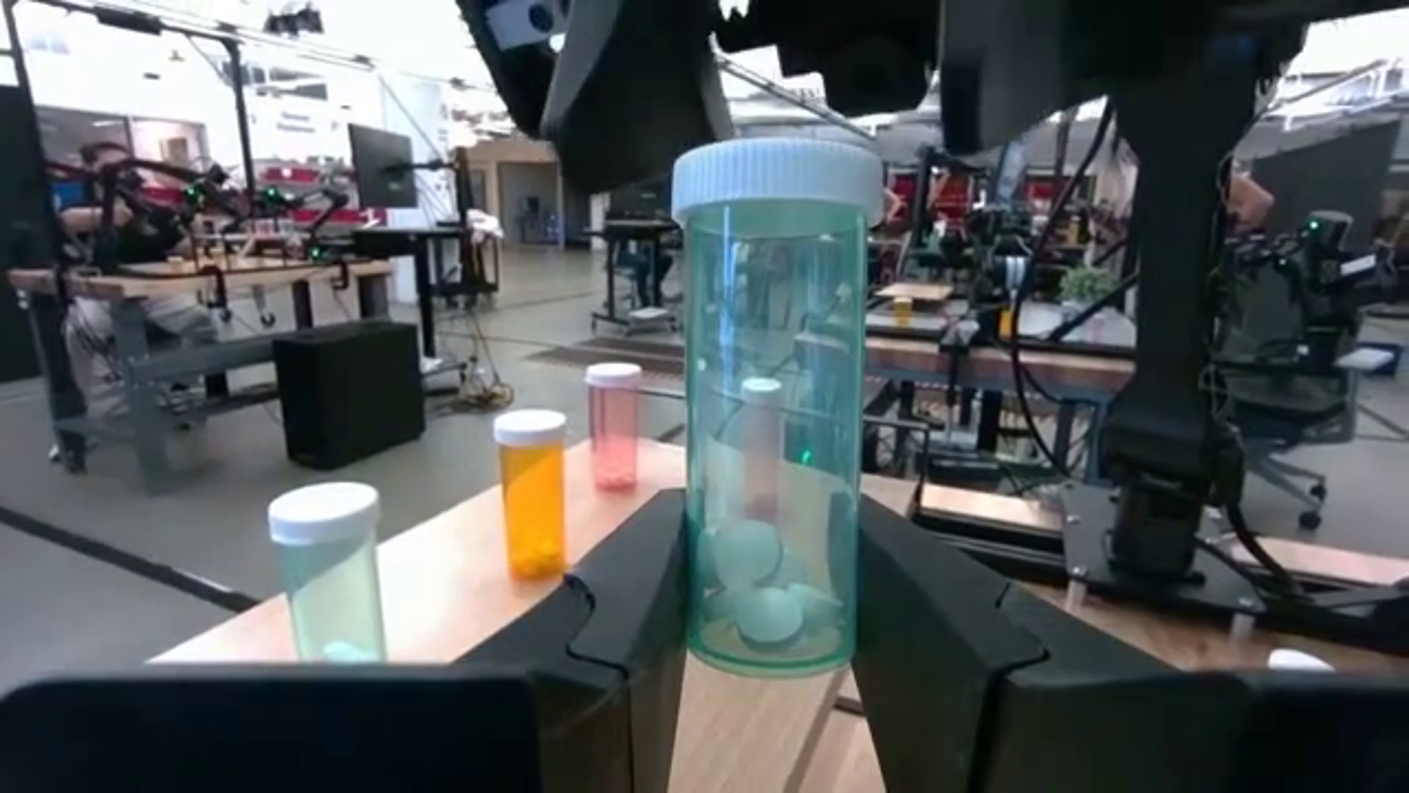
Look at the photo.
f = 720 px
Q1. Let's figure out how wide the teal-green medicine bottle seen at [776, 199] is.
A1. roughly 22 mm

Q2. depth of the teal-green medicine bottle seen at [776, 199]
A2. roughly 87 mm

